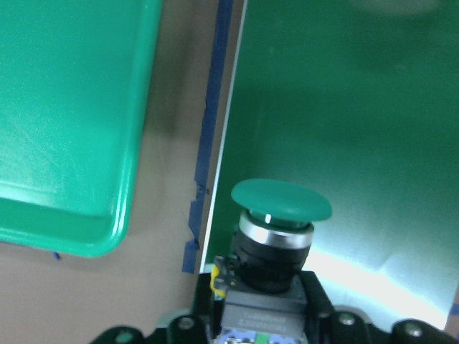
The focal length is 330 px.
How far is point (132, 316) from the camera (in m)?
0.275
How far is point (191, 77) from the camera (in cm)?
24.4
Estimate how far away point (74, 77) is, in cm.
24.1
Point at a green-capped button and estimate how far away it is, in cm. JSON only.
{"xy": [284, 201], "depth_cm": 13.4}
